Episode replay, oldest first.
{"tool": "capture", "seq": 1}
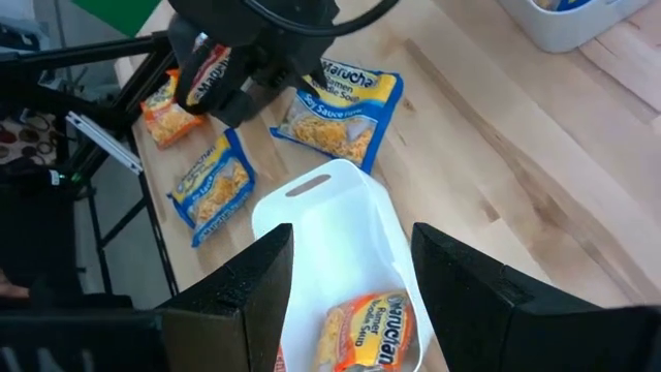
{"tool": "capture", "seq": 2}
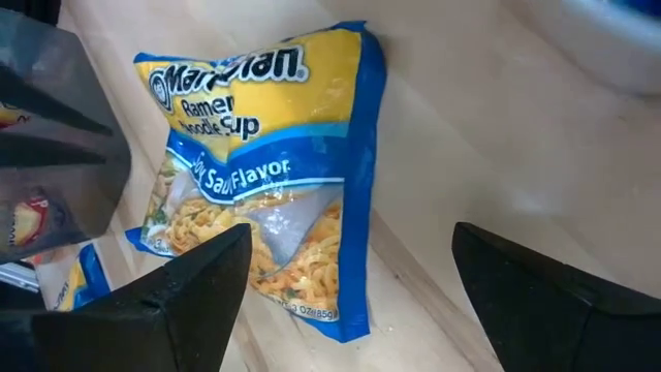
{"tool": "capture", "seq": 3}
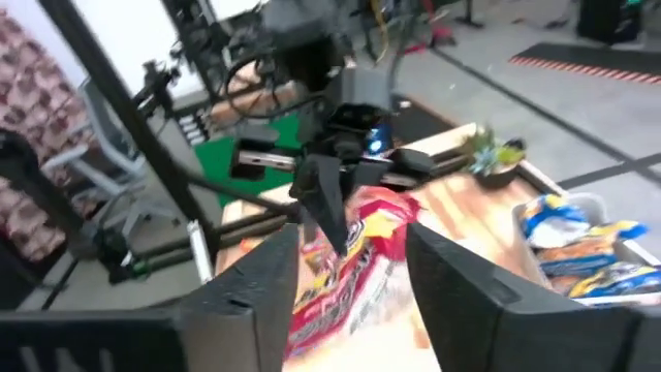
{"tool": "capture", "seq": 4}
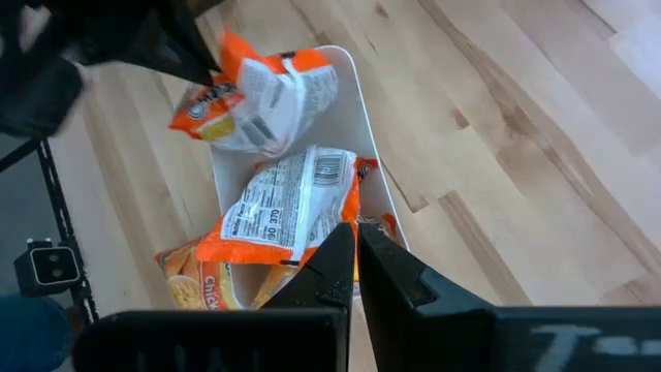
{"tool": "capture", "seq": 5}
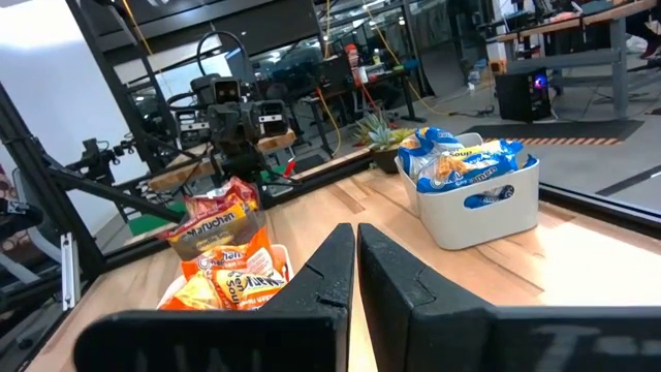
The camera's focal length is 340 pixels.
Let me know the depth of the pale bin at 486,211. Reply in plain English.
The distance between the lens and the pale bin at 486,211 is 375 mm.
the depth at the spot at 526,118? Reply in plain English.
From the viewpoint of this photo, the spot at 526,118 is 3320 mm away.
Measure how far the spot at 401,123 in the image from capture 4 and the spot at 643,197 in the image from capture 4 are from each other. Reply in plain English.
The actual distance between the spot at 401,123 in the image from capture 4 and the spot at 643,197 in the image from capture 4 is close to 204 mm.
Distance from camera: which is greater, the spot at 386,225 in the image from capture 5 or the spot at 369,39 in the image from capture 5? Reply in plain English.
Of the spot at 386,225 in the image from capture 5 and the spot at 369,39 in the image from capture 5, the more remote from the camera is the spot at 369,39 in the image from capture 5.
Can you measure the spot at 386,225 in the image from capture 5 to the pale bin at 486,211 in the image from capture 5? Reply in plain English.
The spot at 386,225 in the image from capture 5 and the pale bin at 486,211 in the image from capture 5 are 141 mm apart.
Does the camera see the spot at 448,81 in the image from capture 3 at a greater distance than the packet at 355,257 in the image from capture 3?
Yes.
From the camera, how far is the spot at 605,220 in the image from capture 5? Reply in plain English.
The spot at 605,220 in the image from capture 5 has a depth from the camera of 359 mm.
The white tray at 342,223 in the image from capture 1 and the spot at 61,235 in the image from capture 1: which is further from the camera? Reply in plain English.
In terms of distance to the camera, between the white tray at 342,223 in the image from capture 1 and the spot at 61,235 in the image from capture 1 the larger belongs to the spot at 61,235 in the image from capture 1.
